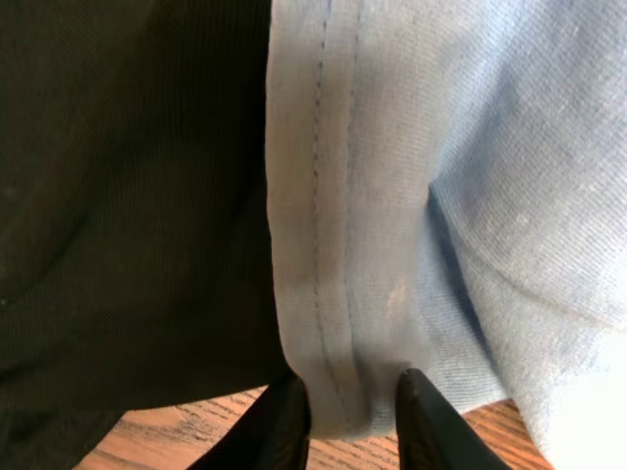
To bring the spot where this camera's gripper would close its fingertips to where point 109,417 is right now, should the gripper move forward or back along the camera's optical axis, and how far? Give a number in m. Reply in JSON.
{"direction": "forward", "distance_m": 0.031}

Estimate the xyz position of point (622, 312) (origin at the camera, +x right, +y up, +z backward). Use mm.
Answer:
(64, -16, -81)

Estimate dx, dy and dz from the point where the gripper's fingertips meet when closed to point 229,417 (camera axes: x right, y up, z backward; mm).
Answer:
(-33, -18, -30)

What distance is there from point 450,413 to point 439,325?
29mm

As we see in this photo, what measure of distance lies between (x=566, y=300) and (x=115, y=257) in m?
0.098

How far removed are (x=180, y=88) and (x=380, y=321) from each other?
0.206ft

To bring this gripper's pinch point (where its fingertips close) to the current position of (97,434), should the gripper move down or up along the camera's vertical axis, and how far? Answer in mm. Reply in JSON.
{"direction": "down", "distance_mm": 24}

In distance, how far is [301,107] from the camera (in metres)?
0.078

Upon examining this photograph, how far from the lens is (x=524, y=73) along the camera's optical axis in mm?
76

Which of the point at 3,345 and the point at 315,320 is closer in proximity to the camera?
the point at 315,320

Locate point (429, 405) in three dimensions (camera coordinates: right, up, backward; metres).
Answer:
(0.020, -0.029, -0.071)

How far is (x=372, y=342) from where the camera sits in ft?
0.293

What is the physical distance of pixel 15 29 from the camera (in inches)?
3.74

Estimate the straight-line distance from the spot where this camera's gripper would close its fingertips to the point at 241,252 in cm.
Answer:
3.9

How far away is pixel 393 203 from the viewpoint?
0.272 ft

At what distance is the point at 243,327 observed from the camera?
0.103 m

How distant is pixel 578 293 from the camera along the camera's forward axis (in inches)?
3.20

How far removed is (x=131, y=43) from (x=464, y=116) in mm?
67

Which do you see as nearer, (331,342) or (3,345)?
(331,342)

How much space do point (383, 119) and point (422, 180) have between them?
0.050 ft

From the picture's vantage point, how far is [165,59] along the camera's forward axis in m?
0.086

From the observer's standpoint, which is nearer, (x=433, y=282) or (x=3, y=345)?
(x=433, y=282)

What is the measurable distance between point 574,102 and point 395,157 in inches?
1.34

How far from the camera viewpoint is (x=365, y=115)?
77 millimetres

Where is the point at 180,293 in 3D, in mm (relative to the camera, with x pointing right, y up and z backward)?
(-30, -13, -101)
